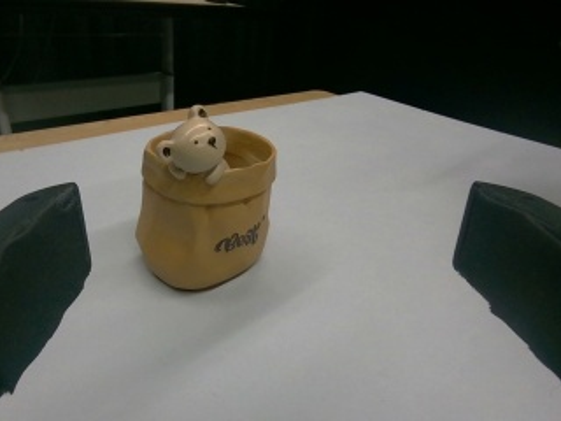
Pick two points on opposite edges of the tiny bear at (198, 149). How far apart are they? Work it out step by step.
Real size: about 3.1 cm
Opposite edges: (176, 175), (218, 128)
Size in the image = sqrt((218 - 176)^2 + (175 - 128)^2) = 63 px
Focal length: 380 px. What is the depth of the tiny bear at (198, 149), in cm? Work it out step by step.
Distance from the camera = focal length * real size / size in the image = 380 * 3.1 / 63 = 18.7 cm
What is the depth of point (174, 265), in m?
0.219
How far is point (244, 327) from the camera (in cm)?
20.9
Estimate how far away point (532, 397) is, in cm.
18.7
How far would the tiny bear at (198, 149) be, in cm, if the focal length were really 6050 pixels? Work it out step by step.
Distance from the camera = focal length * real size / size in the image = 6050 * 3.1 / 63 = 297.7 cm
